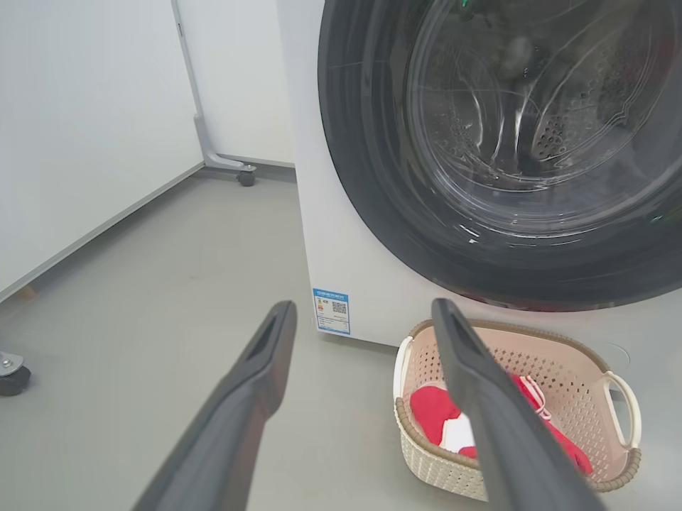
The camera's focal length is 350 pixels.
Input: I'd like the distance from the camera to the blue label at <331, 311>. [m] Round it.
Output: 0.62 metres
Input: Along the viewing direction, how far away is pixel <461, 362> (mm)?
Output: 77 millimetres
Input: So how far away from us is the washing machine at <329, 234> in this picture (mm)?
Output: 512 millimetres
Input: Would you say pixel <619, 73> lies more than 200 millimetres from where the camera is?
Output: yes
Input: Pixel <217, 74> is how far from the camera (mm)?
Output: 929 millimetres
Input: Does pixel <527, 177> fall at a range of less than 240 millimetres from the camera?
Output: no
